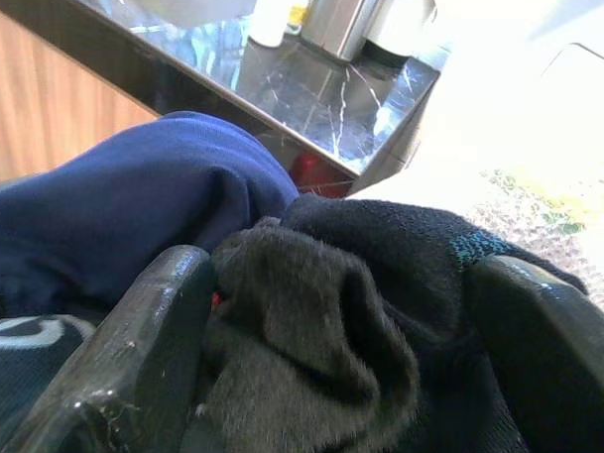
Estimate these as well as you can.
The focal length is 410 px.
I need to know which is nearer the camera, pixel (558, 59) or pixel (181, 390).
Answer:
pixel (181, 390)
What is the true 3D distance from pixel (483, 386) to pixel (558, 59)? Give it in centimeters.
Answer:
23.3
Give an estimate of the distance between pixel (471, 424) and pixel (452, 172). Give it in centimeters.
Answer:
22.5
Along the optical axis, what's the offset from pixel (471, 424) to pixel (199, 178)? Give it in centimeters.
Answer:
3.4
